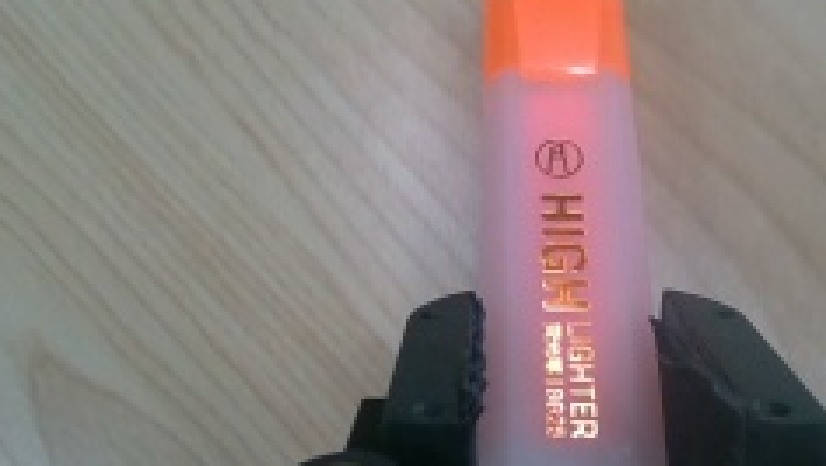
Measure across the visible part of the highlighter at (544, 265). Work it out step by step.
Actual size ≈ 2.0 cm
Endpoints: (480, 269), (645, 260)
Apparent size = sqrt((645 - 480)^2 + (269 - 260)^2) = 165 px
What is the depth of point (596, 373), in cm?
8.5
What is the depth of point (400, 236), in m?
0.142
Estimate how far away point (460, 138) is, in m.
0.150
